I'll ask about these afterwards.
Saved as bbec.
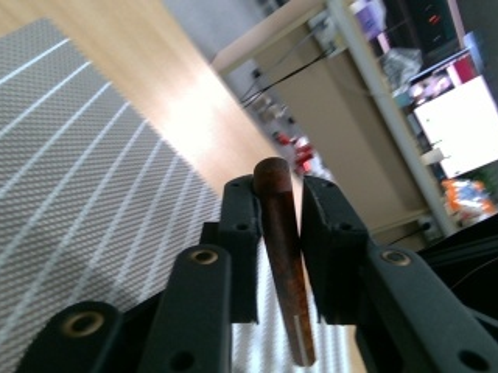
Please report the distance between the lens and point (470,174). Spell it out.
seventy-nine inches

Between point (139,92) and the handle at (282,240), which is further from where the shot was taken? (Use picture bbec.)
point (139,92)

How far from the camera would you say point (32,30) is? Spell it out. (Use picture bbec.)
six inches

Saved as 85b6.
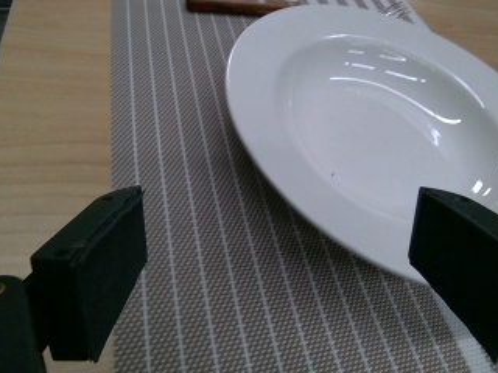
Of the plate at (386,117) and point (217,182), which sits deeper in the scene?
the plate at (386,117)

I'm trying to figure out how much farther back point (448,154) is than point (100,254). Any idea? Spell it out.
six inches

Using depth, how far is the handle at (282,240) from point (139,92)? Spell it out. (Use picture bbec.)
five inches

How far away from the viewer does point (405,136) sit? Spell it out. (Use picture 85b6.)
nine inches

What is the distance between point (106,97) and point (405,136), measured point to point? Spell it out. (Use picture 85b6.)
eight inches

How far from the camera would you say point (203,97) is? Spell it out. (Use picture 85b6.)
nine inches

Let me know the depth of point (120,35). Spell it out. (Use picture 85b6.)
nine inches

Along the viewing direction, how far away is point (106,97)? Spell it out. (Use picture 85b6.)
eight inches

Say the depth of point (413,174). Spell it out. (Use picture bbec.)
sixty-four inches

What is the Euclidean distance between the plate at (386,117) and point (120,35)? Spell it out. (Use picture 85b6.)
eight inches

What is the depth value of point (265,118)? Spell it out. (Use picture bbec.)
eighty-seven inches

